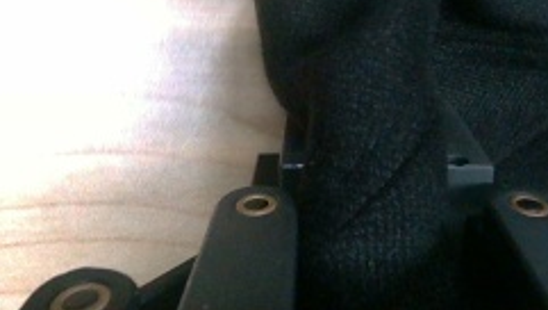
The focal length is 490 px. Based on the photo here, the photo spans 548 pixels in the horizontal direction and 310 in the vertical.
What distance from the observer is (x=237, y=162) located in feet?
0.419

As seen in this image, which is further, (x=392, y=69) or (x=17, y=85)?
(x=17, y=85)

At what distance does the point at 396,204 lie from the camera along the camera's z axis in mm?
71

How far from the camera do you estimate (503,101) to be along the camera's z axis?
0.427 feet

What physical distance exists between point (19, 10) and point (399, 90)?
9.8 cm

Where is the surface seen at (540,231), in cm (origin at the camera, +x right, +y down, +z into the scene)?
(3.7, 1.1, 6.7)

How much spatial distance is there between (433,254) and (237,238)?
28 millimetres

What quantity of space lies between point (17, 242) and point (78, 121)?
0.097 ft

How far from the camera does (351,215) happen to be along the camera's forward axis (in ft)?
0.235

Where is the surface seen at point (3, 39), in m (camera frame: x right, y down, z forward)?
(-0.064, -0.028, 0.121)

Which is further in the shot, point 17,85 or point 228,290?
point 17,85

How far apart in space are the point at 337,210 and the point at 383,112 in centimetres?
1.7

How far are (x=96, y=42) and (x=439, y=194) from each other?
3.69 inches

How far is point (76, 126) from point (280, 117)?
0.165 ft

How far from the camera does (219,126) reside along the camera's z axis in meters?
0.128

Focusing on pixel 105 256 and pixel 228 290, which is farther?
pixel 105 256

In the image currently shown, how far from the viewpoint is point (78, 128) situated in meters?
0.122

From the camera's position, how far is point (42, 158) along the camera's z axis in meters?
0.119

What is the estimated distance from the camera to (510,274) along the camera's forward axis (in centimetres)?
6.4

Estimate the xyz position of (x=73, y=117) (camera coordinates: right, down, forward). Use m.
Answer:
(-0.048, -0.009, 0.122)

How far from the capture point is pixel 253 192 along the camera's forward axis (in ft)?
0.264
